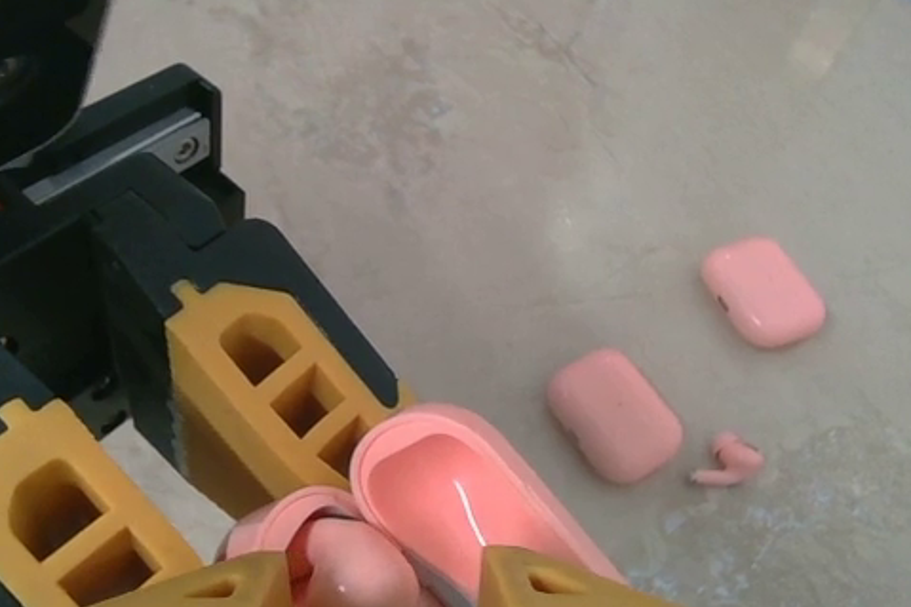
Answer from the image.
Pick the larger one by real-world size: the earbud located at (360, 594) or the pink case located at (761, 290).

pink case

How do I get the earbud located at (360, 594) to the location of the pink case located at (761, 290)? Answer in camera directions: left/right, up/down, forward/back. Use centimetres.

19.2 to the right; 4.7 up; 27.4 forward

